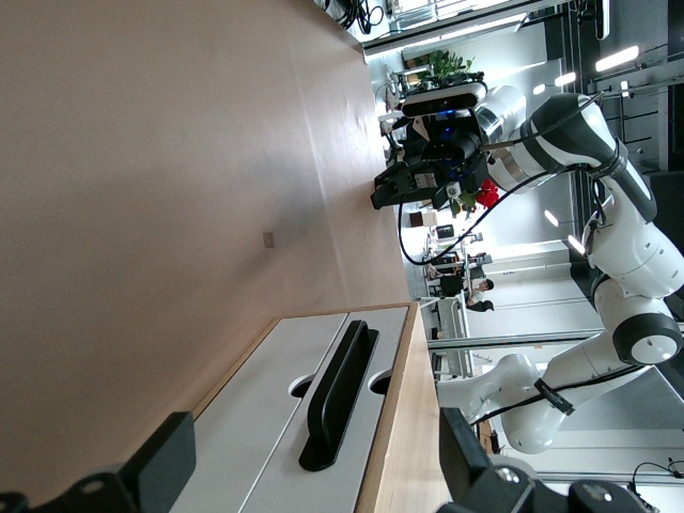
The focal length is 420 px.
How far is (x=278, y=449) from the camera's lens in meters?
0.333

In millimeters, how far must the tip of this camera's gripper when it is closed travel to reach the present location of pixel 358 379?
236

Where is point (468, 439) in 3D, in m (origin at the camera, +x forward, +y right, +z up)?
(0.124, 0.037, -0.054)

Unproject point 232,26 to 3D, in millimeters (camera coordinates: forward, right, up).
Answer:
(591, -163, 338)

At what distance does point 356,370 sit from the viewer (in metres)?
0.400

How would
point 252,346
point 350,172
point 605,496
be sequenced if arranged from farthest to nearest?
point 350,172, point 252,346, point 605,496

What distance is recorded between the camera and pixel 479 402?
1.008 meters

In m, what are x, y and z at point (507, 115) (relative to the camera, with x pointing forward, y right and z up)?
(0.751, 0.294, 0.265)

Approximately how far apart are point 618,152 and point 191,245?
2.027 ft

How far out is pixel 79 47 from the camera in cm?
34.0

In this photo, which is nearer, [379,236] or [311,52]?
[311,52]

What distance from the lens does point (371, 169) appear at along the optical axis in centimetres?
135.8

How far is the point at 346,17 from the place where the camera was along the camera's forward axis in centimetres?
121.0

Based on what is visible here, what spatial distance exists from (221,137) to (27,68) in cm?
24.5

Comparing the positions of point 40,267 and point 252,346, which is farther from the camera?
point 252,346

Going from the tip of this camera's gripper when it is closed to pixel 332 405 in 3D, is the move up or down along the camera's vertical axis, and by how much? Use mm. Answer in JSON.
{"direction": "down", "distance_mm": 56}

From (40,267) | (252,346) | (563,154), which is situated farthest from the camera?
(563,154)

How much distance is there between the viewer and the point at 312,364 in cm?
44.9

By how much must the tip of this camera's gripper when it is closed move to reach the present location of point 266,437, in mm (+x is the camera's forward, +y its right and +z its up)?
(187, -57, -88)

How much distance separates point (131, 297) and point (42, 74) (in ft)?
0.604

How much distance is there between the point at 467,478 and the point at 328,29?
1177 mm

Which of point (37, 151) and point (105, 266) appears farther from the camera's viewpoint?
point (105, 266)

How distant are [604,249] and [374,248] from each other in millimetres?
681

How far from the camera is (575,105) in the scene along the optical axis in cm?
59.6

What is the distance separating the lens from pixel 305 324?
553mm

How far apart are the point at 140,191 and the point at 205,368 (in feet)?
0.635

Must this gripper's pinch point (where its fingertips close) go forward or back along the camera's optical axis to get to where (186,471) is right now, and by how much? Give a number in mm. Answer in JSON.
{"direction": "back", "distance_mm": 22}
